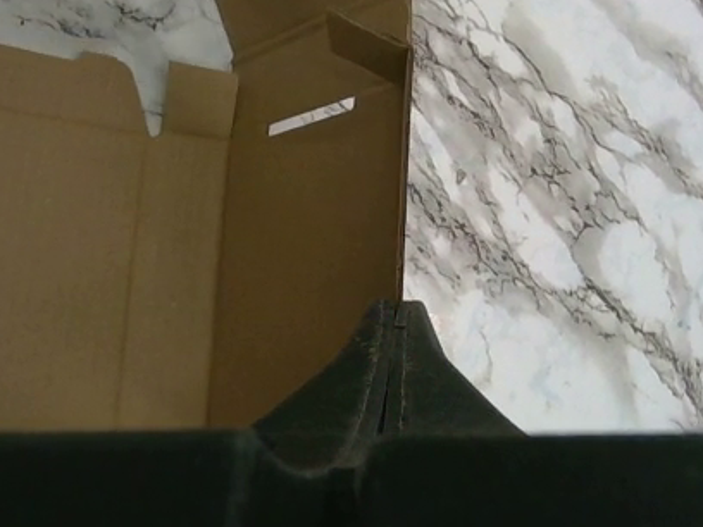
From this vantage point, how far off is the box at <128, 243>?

about 22.0 centimeters

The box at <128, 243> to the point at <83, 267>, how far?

about 1.5 centimeters

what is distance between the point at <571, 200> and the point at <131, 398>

about 21.2 centimeters

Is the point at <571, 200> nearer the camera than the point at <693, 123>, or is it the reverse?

the point at <571, 200>

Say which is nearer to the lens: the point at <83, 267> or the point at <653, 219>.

the point at <83, 267>

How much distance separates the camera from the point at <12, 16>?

about 20.9 centimeters

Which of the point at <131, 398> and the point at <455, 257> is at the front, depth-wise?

the point at <131, 398>

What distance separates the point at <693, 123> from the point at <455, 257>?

about 19.1 centimeters

